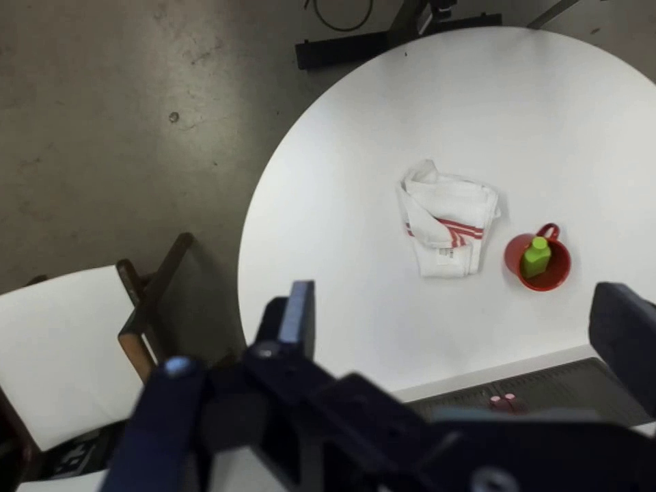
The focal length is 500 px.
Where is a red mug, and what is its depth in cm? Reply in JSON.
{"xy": [514, 253], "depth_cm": 86.7}
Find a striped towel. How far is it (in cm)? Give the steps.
Pixel: (464, 198)
Edge pixels: (420, 274), (459, 176)
Size in the image = √((459 - 420)² + (274 - 176)²) = 105 px
Physical size ≈ 18.4 cm
Depth = focal length · physical size / size in the image = 500 · 18.4 / 105 = 87.6 cm
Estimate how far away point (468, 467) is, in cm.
7.4
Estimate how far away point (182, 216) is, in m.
1.676
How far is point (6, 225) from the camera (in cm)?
167.5
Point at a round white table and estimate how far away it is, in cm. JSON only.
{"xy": [341, 205], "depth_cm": 87.9}
